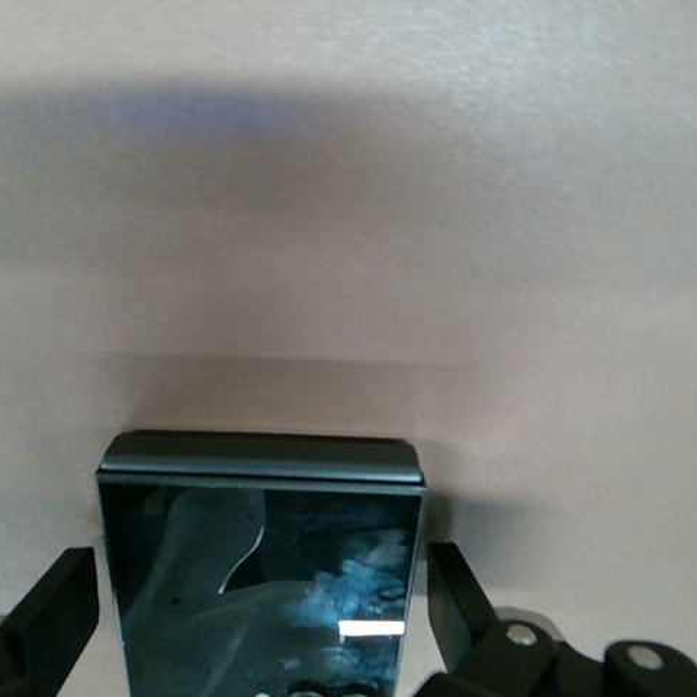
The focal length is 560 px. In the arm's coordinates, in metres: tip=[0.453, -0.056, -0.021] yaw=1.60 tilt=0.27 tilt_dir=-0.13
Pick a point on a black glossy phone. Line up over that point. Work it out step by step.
Black glossy phone: pixel (262, 581)
Where the gripper would land: (262, 555)
Gap right in the picture ~ 0.004 m
Gap up in the picture ~ 0.018 m (measured in the arm's xy plane; from this camera angle, the point appears below the landing spot)
Picture right, in the arm's axes = (cos(yaw), sin(yaw)) = (cos(1.60), sin(1.60)) = (-0.029, 1.000)
Picture up, in the arm's axes = (-sin(yaw), cos(yaw)) = (-1.000, -0.029)
Move = gap right * picture right + gap up * picture up = 0.004 * (-0.029, 1.000) + 0.018 * (-1.000, -0.029) = (-0.018, 0.003) m
Target = tip + move = (0.453, -0.056) + (-0.018, 0.003) = (0.435, -0.053) m
Length of the move = sqrt((-0.018)**2 + 0.003**2) = 0.018 m
Lined up to begin with (within 0.02 m)? 0.018 < 0.02, so yes
